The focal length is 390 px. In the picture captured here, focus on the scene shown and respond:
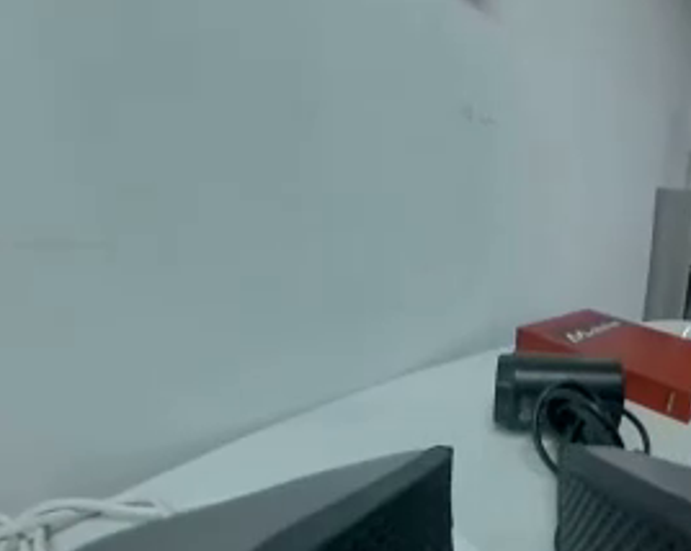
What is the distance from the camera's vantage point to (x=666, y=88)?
2.991 ft

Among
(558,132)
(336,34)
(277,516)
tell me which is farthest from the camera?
(558,132)

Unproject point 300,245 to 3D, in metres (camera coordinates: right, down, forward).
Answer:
(-0.040, -0.026, 0.361)

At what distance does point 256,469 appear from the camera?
0.31 m

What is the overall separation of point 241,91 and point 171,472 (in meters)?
0.30

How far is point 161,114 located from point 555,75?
1.901ft

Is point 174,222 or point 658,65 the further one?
point 658,65

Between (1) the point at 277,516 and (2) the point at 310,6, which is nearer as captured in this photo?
(1) the point at 277,516

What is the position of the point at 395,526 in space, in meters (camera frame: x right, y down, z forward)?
(0.009, 0.062, 0.087)

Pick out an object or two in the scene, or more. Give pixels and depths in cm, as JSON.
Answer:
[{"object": "black hair dryer", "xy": [558, 387], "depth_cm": 27.1}, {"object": "red book", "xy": [663, 364], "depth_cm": 32.8}]

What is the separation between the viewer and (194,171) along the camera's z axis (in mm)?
303

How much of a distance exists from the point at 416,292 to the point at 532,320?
282 millimetres

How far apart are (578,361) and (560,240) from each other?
40.9 cm

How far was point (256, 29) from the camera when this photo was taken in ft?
0.98

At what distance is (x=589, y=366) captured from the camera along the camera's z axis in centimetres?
27.6

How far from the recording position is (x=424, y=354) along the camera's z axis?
0.47 meters

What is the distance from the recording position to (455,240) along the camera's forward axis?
1.528ft

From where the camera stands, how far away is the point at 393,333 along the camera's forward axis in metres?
0.43
